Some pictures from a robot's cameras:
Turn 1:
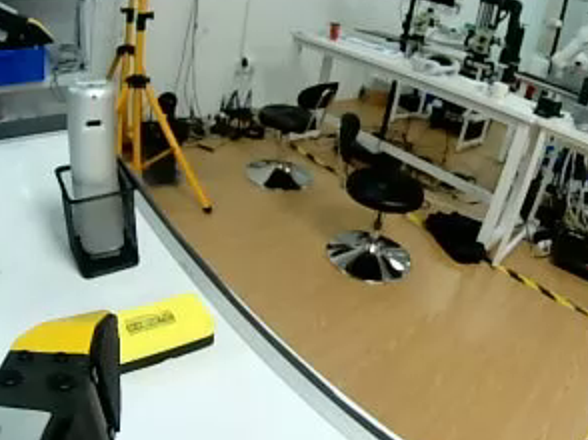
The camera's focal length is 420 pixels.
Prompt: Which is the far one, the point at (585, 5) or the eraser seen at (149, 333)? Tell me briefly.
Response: It's the point at (585, 5).

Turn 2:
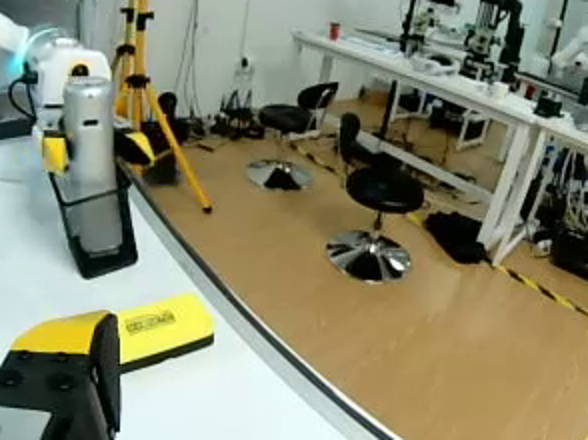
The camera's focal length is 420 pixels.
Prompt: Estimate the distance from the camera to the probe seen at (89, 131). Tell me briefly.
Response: It's roughly 36 centimeters from the lens.

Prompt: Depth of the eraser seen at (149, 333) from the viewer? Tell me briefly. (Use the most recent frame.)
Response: About 34 centimeters.

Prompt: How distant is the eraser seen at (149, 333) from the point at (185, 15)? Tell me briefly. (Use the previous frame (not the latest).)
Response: My estimate is 260 centimeters.

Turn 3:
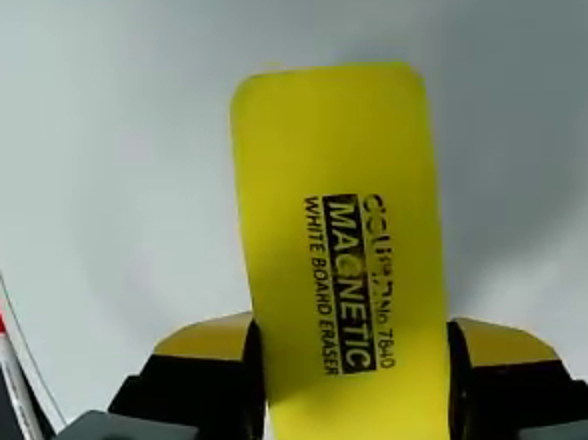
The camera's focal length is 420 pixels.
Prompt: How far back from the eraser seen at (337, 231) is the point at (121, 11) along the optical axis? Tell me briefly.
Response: Around 11 centimeters, I think.

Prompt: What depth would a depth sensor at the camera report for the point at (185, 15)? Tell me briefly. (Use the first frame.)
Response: It's roughly 245 centimeters from the lens.

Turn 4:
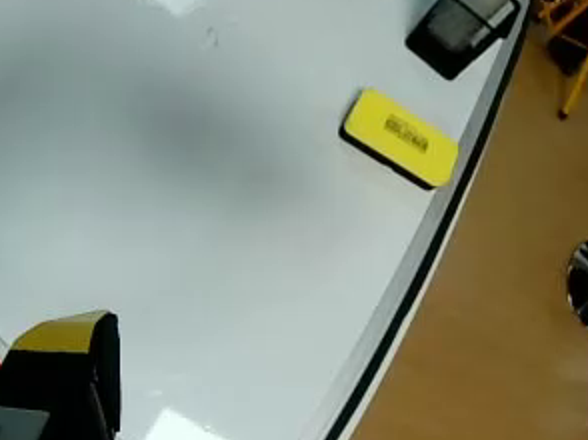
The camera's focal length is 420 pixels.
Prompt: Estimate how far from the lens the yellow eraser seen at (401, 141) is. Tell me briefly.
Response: That's 37 centimeters.

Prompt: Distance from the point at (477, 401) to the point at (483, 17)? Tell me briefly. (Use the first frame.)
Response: Estimated: 310 centimeters.

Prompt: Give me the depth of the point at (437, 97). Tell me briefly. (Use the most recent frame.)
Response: Roughly 42 centimeters from the viewpoint.

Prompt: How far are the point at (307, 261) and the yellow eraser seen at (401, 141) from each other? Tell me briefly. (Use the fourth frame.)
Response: They're about 14 centimeters apart.

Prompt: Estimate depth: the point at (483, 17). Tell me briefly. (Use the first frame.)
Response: 301 centimeters.

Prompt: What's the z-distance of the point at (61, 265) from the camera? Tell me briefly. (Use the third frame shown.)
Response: Close to 22 centimeters.

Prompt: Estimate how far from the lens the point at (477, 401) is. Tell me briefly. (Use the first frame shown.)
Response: 121 centimeters.

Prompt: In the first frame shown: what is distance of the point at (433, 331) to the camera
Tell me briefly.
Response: Close to 148 centimeters.

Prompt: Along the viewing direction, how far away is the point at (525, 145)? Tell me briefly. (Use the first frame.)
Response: Approximately 161 centimeters.

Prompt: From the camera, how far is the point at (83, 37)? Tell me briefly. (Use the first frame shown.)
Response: I'd estimate 194 centimeters.

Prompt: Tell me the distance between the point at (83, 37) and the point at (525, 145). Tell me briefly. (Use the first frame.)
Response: 230 centimeters

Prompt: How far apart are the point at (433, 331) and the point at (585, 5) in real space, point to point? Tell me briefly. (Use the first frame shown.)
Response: About 509 centimeters.

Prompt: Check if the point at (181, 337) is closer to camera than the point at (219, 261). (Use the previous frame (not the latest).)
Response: Yes.

